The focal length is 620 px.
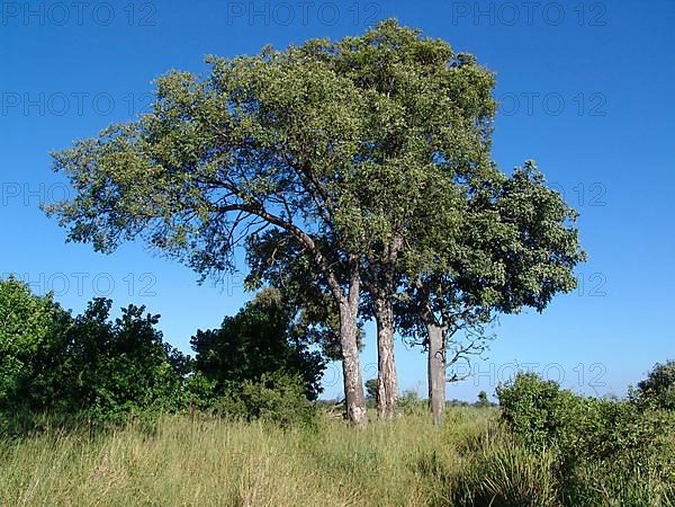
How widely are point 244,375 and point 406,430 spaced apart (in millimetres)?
8409

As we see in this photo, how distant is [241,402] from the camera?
704 inches

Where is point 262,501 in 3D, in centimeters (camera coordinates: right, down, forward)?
(-90, 299, 748)

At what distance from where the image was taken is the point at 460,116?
2091 cm

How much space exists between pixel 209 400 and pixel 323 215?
680 centimetres

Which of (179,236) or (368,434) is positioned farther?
(179,236)

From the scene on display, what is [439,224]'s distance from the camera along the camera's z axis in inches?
744

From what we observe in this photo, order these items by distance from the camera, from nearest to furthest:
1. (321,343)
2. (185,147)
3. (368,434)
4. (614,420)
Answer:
(614,420) → (368,434) → (185,147) → (321,343)

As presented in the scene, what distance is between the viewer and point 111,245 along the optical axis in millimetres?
17688

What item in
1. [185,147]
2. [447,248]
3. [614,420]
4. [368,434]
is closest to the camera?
[614,420]

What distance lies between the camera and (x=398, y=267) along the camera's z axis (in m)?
21.1

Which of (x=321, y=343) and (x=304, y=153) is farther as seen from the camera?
(x=321, y=343)

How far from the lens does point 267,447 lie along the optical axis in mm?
10414

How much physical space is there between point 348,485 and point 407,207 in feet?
32.7

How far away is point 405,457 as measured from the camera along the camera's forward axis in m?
11.4

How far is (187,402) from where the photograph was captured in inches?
759

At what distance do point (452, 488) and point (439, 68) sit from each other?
16805 millimetres

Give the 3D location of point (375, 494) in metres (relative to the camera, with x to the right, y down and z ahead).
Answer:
(0.57, 3.63, 9.38)

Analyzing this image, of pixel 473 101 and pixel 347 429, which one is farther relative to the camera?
pixel 473 101

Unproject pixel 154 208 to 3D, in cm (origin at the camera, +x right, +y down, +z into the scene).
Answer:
(-491, -119, 1669)

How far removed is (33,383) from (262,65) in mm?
10682

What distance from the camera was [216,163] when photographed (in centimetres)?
1716

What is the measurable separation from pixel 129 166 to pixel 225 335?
7818mm
